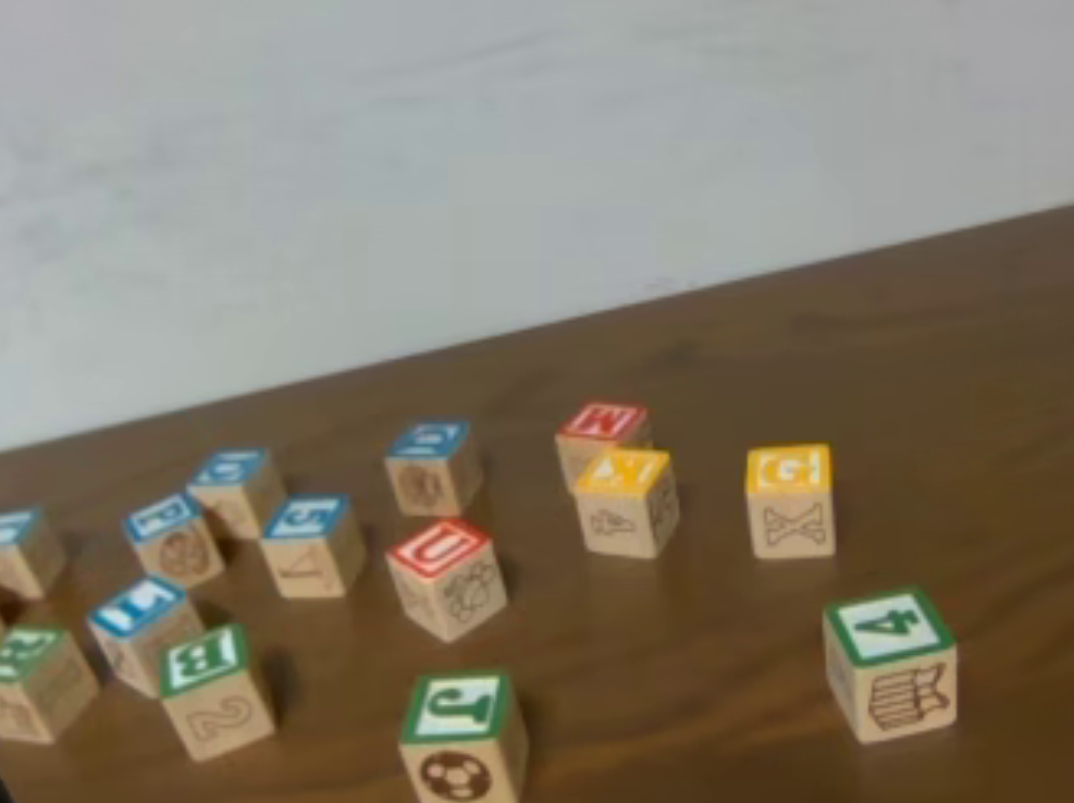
range to the pale pineapple block located at (x=213, y=693) ... 357 millimeters
object width the pale pineapple block located at (x=213, y=693) ... 32 millimeters
the wooden block located at (x=445, y=566) ↔ the pale pineapple block located at (x=213, y=693) distance ... 90 millimeters
breadth of the wooden block located at (x=445, y=566) ... 41 millimeters
